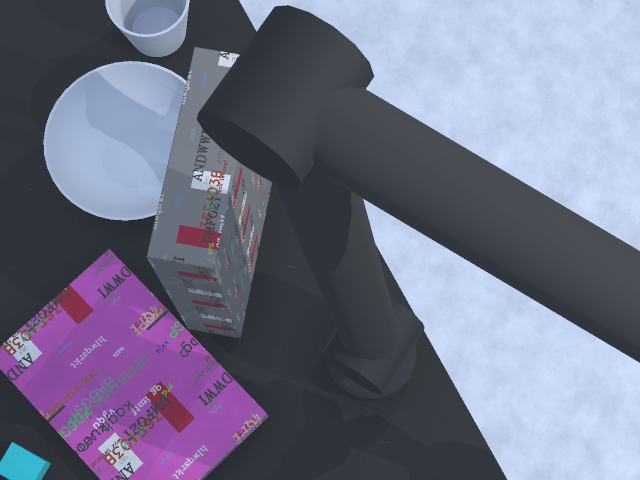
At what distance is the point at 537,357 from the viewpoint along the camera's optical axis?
222.9 cm

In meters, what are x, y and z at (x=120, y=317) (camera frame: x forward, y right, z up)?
(1.282, -0.205, -0.080)

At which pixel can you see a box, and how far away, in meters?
(207,215), 1.023 meters

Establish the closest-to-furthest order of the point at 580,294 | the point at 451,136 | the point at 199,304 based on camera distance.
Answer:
the point at 580,294
the point at 199,304
the point at 451,136

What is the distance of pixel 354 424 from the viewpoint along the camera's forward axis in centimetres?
127.7

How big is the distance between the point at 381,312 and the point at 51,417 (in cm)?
39.8

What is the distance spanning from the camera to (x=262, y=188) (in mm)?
1262

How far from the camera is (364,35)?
7.865 feet

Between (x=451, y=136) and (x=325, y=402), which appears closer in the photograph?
(x=325, y=402)

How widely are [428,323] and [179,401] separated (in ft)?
3.43

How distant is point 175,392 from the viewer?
1.26 m

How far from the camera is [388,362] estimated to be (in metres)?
1.17

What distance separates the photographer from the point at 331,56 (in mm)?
683

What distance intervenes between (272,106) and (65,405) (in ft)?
2.21

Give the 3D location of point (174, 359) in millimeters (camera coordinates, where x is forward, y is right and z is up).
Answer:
(1269, -148, -122)

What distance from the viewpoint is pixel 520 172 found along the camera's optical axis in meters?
2.32

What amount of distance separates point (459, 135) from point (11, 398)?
1256 millimetres

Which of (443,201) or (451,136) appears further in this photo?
(451,136)
